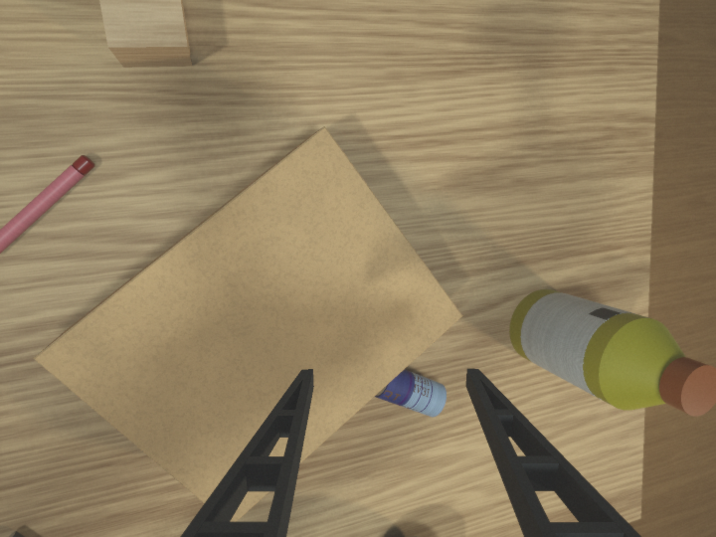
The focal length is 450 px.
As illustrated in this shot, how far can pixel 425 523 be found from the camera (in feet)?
1.225

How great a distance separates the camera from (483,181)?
0.340m

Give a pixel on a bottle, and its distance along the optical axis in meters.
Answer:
(611,353), 0.276 meters

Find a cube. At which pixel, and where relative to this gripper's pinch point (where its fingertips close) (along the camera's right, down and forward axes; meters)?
[146, 32], offset (-0.121, -0.164, 0.051)

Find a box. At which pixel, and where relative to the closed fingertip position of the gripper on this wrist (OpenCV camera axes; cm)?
(257, 320), offset (-7.0, -1.4, 7.6)

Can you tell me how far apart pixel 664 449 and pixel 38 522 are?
2182 millimetres

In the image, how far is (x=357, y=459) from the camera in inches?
13.61

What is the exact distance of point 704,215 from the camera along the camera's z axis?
1.681 metres

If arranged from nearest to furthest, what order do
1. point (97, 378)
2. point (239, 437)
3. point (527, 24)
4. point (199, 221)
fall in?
point (97, 378) → point (239, 437) → point (199, 221) → point (527, 24)

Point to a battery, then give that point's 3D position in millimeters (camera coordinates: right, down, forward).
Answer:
[415,393], at (41, 89, 322)

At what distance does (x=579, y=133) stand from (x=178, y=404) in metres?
0.348

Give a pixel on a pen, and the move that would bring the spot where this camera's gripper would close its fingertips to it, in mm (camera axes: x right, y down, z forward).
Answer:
(45, 201), offset (-189, -81, 75)

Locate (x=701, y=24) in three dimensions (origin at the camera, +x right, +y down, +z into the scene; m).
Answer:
(1.179, -0.838, 1.540)

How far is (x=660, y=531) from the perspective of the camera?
6.193 feet

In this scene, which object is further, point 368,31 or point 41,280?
point 368,31

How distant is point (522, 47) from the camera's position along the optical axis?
1.088 feet

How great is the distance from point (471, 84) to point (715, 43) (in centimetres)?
182.9

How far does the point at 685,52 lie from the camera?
5.051 ft

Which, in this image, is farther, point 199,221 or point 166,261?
point 199,221

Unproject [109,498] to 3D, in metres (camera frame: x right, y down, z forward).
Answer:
(-0.164, 0.152, 0.297)

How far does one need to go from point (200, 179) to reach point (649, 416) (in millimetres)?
2036

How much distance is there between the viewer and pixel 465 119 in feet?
1.075
